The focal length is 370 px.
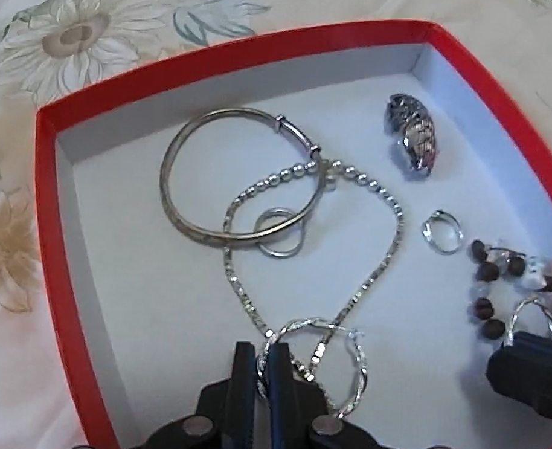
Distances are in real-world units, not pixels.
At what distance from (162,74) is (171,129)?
0.030 meters

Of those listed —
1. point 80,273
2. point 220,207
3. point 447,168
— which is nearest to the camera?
point 80,273

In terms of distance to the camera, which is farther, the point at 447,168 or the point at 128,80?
the point at 447,168

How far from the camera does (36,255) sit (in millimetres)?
139

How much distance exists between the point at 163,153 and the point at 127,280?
6.0 cm

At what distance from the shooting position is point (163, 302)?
13.0cm

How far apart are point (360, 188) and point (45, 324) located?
0.480 feet

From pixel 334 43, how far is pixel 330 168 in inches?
2.55

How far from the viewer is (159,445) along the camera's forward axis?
65 mm

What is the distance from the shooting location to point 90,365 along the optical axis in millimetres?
97

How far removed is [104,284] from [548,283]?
0.197m

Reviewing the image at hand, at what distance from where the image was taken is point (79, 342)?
0.314 ft

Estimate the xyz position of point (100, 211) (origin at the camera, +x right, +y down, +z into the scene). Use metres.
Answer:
(-0.074, -0.007, 0.144)

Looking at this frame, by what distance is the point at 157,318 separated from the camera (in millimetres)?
127

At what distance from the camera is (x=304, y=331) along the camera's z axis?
0.428 ft

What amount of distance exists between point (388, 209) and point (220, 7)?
17.3 cm

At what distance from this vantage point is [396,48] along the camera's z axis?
18.2 cm

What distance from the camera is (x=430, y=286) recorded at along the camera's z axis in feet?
0.469

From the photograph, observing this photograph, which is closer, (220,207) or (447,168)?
(220,207)

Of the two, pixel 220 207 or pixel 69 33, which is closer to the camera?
pixel 220 207

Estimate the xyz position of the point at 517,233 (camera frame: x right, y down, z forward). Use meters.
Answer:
(0.123, 0.002, 0.159)

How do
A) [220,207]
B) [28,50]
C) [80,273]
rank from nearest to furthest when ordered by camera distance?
1. [80,273]
2. [220,207]
3. [28,50]

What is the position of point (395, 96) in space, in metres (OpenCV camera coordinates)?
(0.063, -0.069, 0.182)
